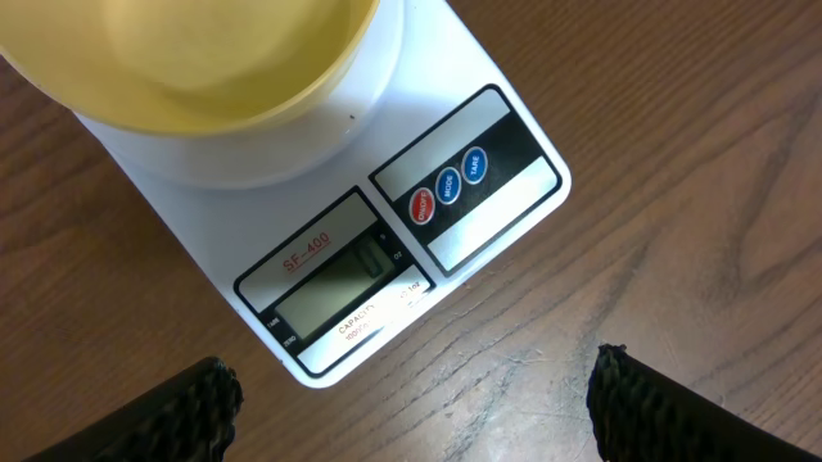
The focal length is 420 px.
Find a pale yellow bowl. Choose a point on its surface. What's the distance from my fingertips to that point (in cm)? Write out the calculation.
Where the fingertips would meet: pixel (411, 379), depth ≈ 9.5 cm
Pale yellow bowl: pixel (163, 66), depth ≈ 15.2 cm
Ahead = object depth − fingertip depth = 15.2 − 9.5 = 5.7 cm
Right of the fingertips ≈ -9.2 cm
Down from the fingertips ≈ -9.5 cm
Total distance = √(ahead² + right² + down²) = √(5.7² + (-9.2)² + (-9.5)²) = 14.4 cm
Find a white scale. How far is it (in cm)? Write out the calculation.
Location: (338, 213)
Edge pixels: (195, 260), (474, 40)
Apparent size = √((474 − 195)² + (260 − 40)²) = 355 px
Physical size ≈ 14.9 cm
Depth = focal length × physical size ÷ apparent size = 420 × 14.9 ÷ 355 = 17.6 cm
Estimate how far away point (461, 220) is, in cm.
18.1
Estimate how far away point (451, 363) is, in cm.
19.7
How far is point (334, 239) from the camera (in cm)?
17.5
